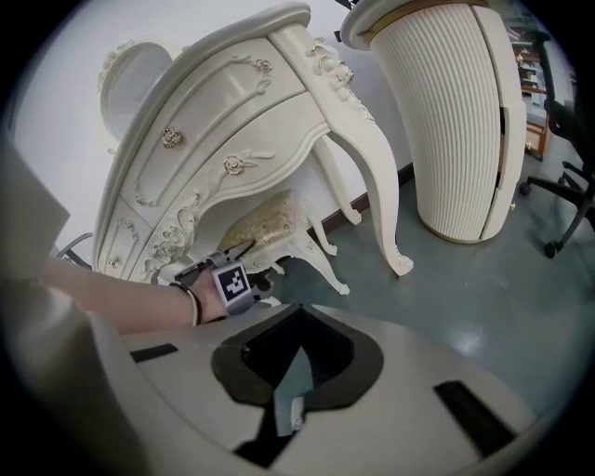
**Question:** The spot at pixel (283, 116) or the spot at pixel (314, 146): which one is farther away from the camera?
**Answer:** spot at pixel (314, 146)

**Question:** Which is the far one, the ornate white dressing table @ (214, 120) or the stool @ (269, 224)?
**Answer:** stool

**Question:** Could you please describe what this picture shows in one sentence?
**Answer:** A wide-angle view shows an ornate cream-white dressing table with a cushioned stool beneath it, a rounded ribbed cabinet to the right, and a person's arm with a device bearing a black-and-white square marker at the hand.

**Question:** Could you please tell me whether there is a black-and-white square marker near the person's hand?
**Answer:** Yes, there is.

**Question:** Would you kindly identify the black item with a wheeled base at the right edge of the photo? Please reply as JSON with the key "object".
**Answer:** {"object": "office chair"}

**Question:** Which is further into the scene, the spot at pixel (272, 110) or the spot at pixel (341, 198)?
**Answer:** spot at pixel (341, 198)

